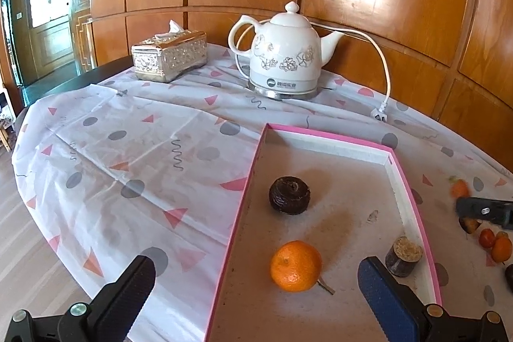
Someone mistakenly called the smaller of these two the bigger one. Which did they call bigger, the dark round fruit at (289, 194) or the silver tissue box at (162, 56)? The dark round fruit.
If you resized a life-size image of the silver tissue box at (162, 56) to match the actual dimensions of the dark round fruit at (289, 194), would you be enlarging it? No.
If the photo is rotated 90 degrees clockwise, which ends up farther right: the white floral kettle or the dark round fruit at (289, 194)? The white floral kettle.
